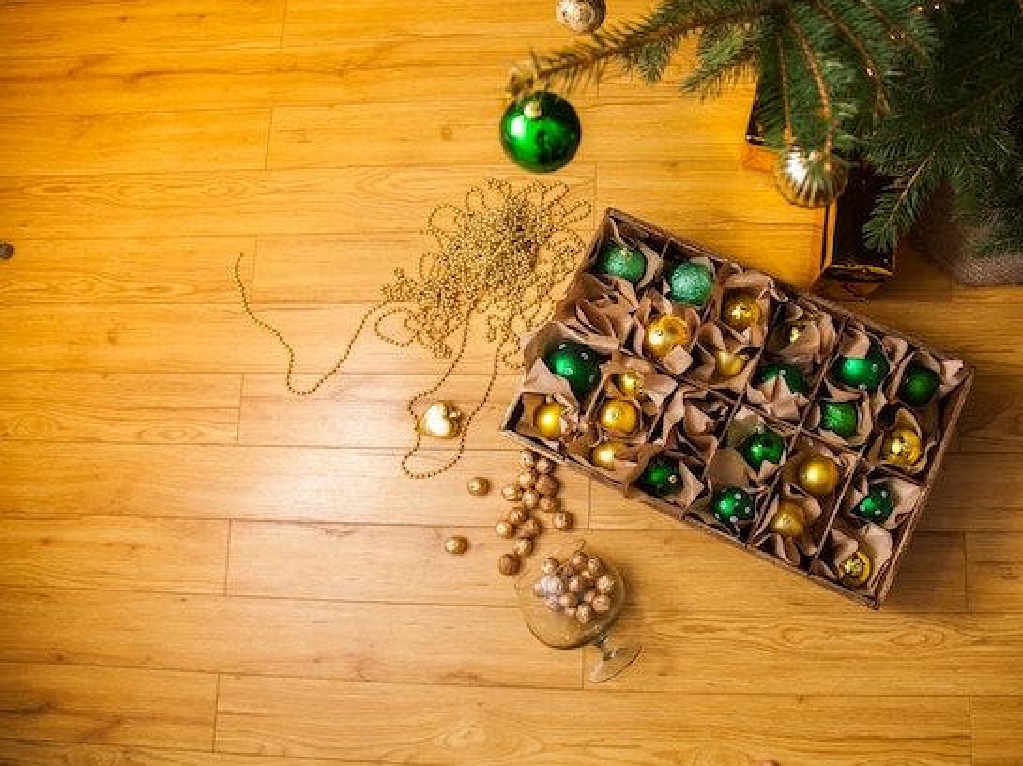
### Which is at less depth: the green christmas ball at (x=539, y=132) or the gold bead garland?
The green christmas ball.

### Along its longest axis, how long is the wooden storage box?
52 centimetres.

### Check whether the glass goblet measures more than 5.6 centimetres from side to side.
Yes.

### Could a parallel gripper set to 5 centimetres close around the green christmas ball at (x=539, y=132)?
No.

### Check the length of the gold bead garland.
50 centimetres.

